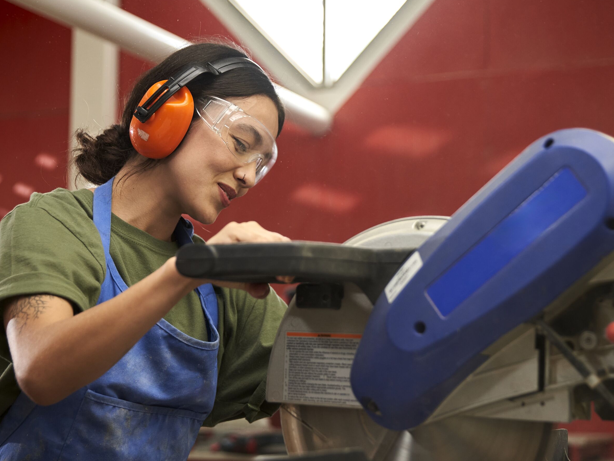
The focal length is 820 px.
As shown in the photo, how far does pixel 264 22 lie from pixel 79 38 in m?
1.75

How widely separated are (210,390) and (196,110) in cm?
46

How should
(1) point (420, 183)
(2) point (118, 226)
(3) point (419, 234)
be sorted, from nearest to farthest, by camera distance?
(3) point (419, 234) → (2) point (118, 226) → (1) point (420, 183)

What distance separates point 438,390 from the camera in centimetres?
90

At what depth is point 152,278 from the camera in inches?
40.4

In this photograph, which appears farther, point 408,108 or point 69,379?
point 408,108

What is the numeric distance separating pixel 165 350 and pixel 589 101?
3.62 meters

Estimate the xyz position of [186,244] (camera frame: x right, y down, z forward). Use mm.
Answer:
(-203, 24, 1399)

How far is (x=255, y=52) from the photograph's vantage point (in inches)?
132

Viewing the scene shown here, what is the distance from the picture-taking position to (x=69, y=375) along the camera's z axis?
1061 millimetres

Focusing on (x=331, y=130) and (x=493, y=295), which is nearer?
(x=493, y=295)

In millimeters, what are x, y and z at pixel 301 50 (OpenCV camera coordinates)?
(-24, -768, 3550)

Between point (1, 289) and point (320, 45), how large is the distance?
107 inches

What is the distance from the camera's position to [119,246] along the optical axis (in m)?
1.37

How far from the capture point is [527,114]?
4457mm

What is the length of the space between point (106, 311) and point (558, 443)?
2.40ft

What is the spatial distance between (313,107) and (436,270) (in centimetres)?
322

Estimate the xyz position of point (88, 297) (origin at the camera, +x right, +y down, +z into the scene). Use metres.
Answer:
(-0.32, 0.10, 1.21)

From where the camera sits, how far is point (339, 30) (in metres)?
3.98

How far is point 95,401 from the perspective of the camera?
4.04 ft

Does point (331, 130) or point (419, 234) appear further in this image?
point (331, 130)

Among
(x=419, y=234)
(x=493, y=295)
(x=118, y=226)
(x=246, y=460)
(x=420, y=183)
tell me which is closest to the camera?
(x=493, y=295)

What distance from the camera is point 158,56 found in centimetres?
303
